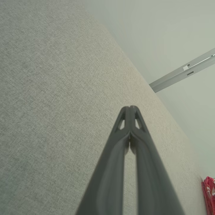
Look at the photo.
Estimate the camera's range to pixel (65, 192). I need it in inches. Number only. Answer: 6.7
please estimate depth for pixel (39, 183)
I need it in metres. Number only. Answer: 0.156
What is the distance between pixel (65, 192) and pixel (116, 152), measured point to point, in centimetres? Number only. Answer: 13.6
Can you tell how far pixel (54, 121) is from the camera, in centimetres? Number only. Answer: 18.4
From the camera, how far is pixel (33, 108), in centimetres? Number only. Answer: 17.3
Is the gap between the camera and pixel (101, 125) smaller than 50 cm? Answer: yes
